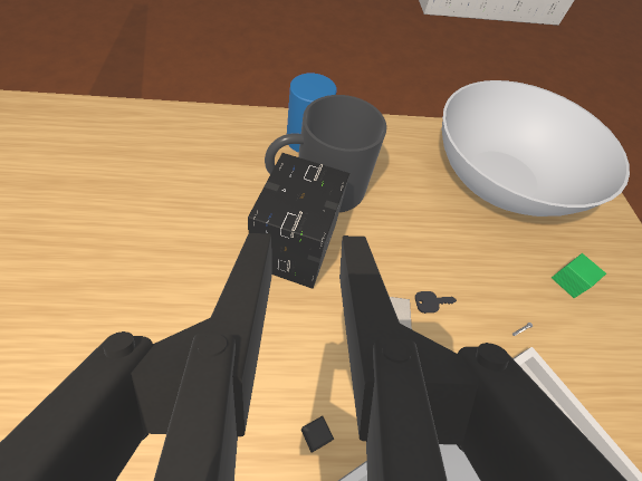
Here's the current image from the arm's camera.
the mug left-right relation to gripper:
Right.
hand lateral shift for the bolt:
Right: 19.7cm.
gripper centering move for the block @ x=317, y=434:
Right: 0.9cm, down: 20.6cm.
pre-approach end effector alignment for the cylinder:
Left: 0.7cm, up: 0.1cm.
